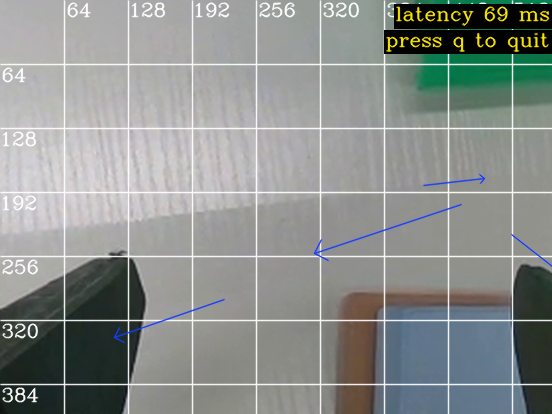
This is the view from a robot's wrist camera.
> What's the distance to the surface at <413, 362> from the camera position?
28.5cm
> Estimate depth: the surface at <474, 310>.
28.8cm
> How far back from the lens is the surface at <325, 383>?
28.5cm
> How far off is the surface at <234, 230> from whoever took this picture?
28.8cm
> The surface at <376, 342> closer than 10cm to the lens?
no
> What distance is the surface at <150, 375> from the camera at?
28.1cm
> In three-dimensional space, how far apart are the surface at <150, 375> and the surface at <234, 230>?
5.9cm
